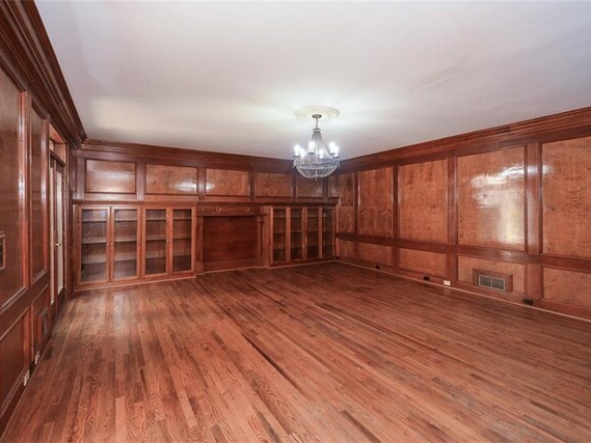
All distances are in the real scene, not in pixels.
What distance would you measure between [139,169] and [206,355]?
4305 mm

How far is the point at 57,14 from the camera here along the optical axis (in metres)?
1.94

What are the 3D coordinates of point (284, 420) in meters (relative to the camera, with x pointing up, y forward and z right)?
(-1.32, 2.03, -0.08)

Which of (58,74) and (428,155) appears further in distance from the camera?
(428,155)

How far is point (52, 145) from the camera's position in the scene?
407cm

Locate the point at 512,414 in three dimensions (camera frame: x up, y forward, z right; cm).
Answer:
(-131, 209, 148)

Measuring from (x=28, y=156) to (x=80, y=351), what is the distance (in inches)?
74.0

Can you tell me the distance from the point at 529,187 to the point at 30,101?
5.81m

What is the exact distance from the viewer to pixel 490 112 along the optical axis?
388 cm

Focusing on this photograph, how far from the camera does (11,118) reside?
2104 millimetres

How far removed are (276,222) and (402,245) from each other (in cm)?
292

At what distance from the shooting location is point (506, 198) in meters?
4.64

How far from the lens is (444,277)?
550 cm

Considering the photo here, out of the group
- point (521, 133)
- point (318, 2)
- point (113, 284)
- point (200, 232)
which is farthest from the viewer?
point (200, 232)

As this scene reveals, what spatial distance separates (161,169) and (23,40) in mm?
4240

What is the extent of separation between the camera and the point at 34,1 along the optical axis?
1.83 m

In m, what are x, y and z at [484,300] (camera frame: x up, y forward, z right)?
(-1.21, 4.72, 2.91)

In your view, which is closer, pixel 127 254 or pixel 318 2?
pixel 318 2

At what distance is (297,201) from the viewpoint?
7.75m

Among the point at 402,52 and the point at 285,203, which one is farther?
the point at 285,203

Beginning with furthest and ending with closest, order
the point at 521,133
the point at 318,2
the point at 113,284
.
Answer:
the point at 113,284, the point at 521,133, the point at 318,2

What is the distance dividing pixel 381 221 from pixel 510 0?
16.9 feet

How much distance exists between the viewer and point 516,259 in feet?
14.9
